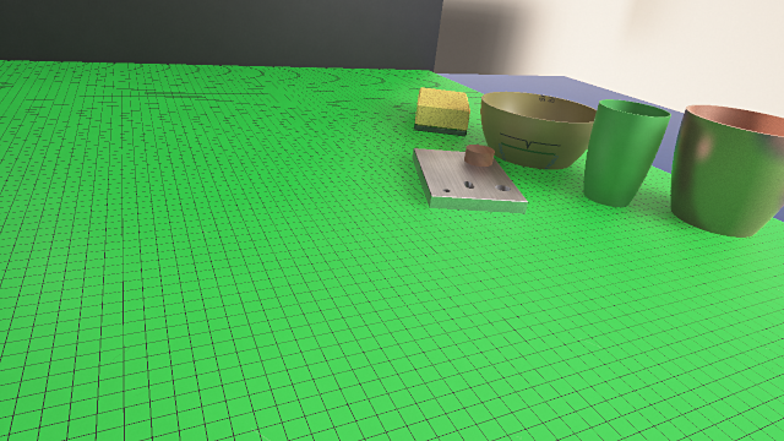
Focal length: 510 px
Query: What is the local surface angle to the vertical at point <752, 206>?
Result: 14 deg
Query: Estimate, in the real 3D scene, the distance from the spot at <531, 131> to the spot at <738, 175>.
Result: 7 in
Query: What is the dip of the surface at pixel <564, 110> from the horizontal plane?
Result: 81 deg
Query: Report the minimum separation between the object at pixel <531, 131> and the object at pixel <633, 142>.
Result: 1 in
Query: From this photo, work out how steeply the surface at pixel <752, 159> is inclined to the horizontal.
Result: 86 deg
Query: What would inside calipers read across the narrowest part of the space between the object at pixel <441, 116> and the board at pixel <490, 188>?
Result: 3 in
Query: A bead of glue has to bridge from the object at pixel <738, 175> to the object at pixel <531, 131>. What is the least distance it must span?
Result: 3 in
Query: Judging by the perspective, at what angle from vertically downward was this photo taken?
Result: 64 deg
